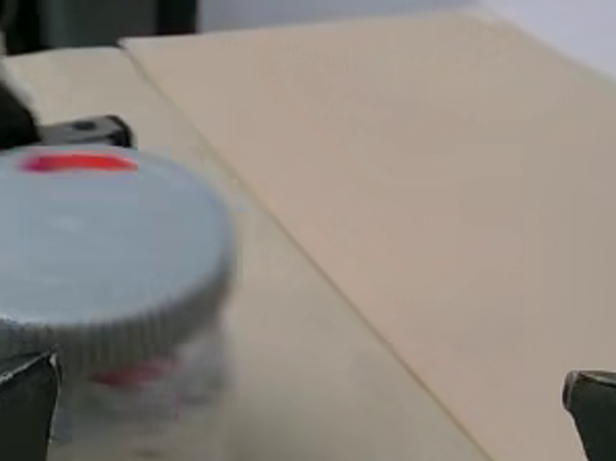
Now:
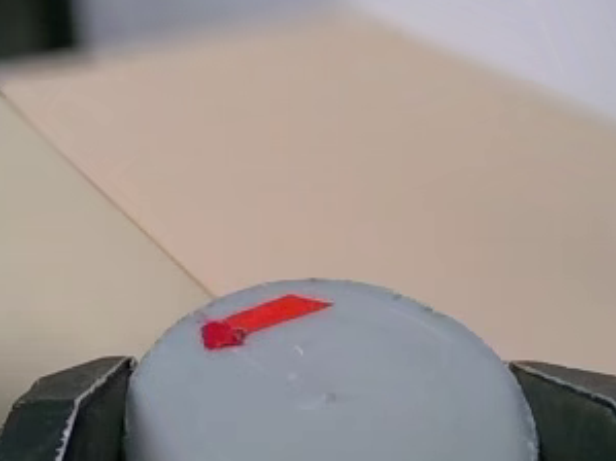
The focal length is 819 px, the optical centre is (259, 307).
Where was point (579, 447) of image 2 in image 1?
on the gripper
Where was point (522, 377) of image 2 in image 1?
on the gripper
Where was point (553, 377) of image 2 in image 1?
on the gripper
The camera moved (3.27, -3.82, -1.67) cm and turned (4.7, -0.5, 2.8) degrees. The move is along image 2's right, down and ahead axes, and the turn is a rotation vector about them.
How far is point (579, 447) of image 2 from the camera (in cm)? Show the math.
In image 1: it moves with the camera, so can't triangulate
Depth by eye ≈ 8.3 cm
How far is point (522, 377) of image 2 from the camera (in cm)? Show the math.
In image 1: it moves with the camera, so can't triangulate
Depth by eye ≈ 10.0 cm
